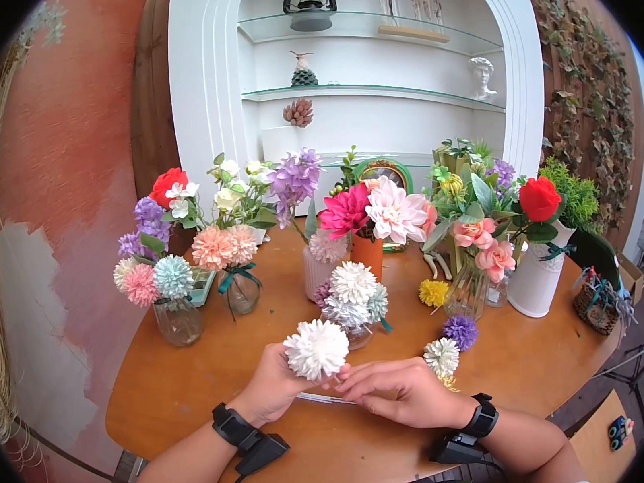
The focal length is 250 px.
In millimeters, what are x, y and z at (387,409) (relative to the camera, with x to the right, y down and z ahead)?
(70, 176, 211)

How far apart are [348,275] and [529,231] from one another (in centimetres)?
27.5

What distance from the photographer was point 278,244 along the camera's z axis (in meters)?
0.690

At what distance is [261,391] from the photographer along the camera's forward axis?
0.228m

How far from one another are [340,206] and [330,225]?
0.042 meters

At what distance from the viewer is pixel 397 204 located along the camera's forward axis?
34.6 centimetres

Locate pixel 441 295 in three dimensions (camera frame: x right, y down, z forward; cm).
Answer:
(22.9, 10.1, 42.7)

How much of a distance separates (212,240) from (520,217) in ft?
1.489

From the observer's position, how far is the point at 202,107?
481mm

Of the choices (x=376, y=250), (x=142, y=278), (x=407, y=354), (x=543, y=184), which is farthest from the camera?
(x=376, y=250)

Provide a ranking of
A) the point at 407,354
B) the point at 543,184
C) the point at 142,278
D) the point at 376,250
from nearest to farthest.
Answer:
the point at 543,184 → the point at 142,278 → the point at 407,354 → the point at 376,250

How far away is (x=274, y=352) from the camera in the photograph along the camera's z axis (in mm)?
255

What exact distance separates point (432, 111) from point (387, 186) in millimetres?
533

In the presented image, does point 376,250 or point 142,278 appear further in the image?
point 376,250

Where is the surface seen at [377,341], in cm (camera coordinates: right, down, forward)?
(9.4, 16.7, 38.4)

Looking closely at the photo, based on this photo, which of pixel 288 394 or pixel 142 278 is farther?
pixel 142 278

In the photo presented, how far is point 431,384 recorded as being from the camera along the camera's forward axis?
0.665ft

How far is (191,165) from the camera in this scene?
0.549m

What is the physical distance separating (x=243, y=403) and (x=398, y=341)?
10.55 inches

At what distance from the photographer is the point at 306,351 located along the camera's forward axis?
21.3cm

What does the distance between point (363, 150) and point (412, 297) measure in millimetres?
440

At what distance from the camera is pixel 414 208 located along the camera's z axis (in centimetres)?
34.1
